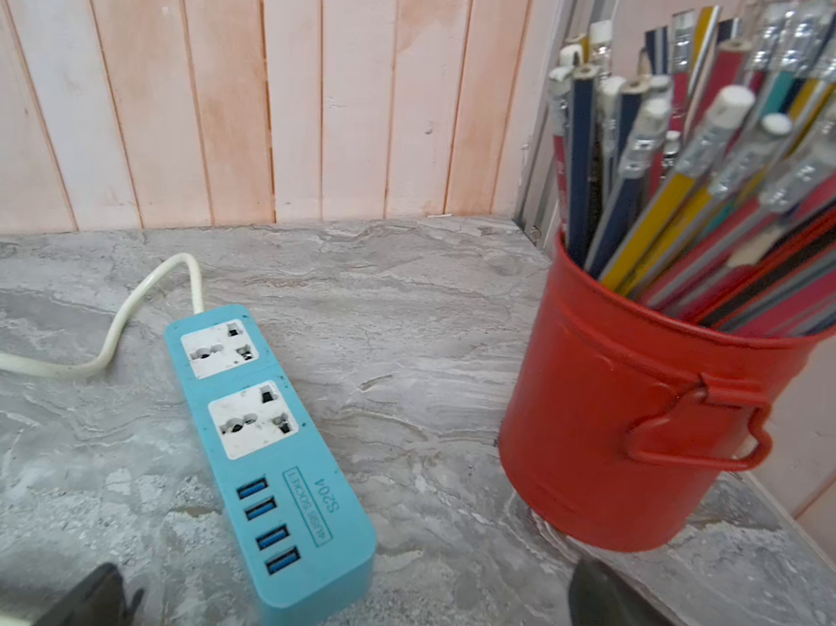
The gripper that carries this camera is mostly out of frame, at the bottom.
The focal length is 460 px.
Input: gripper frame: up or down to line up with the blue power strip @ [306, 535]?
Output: down
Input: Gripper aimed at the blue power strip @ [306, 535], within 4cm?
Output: no
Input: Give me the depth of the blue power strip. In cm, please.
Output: 18.2
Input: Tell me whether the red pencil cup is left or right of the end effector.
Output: right
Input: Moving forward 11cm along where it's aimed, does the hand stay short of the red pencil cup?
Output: no
